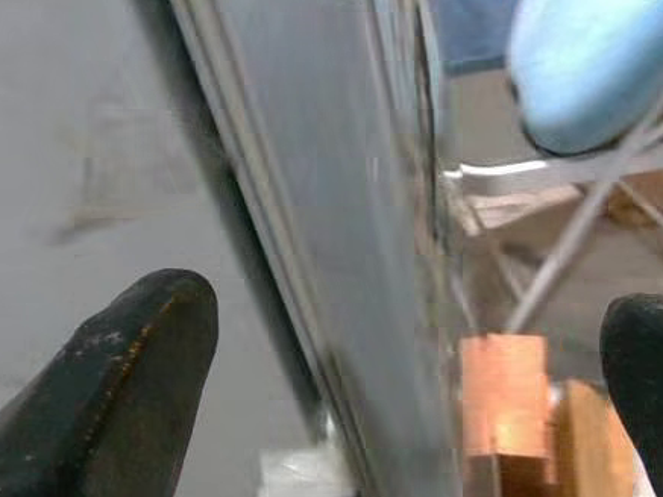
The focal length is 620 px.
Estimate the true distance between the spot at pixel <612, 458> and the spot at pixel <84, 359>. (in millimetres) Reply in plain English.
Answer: A string stretched from the spot at pixel <612, 458> to the spot at pixel <84, 359> would measure 939 mm.
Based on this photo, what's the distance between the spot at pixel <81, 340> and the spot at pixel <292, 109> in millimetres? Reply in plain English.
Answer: In the real scene, the spot at pixel <81, 340> and the spot at pixel <292, 109> are separated by 71 mm, point to point.
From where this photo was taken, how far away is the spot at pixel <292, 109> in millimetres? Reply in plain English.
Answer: The photo places the spot at pixel <292, 109> at a depth of 129 mm.
